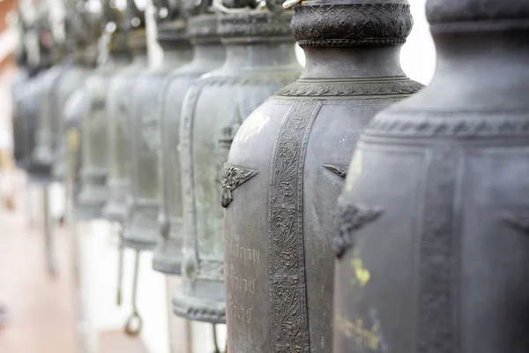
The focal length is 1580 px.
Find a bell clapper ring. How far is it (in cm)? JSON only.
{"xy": [135, 311], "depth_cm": 425.7}
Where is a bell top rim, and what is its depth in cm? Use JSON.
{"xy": [256, 26], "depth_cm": 323.1}
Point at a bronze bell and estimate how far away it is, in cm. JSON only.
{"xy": [122, 126], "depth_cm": 414.3}
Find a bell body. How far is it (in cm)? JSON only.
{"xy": [212, 149], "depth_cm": 327.9}
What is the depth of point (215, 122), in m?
3.26
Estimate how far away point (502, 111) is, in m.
2.33
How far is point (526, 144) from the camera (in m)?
2.30
